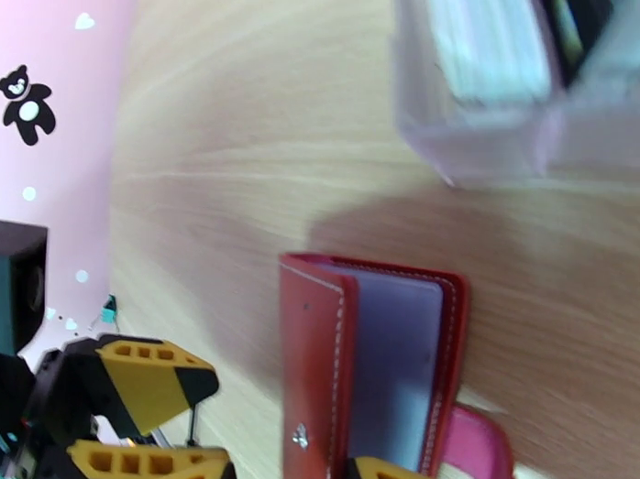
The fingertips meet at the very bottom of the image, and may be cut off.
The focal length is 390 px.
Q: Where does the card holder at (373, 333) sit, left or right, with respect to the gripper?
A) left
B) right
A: B)
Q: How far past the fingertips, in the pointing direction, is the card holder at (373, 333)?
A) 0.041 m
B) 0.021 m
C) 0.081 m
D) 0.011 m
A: A)
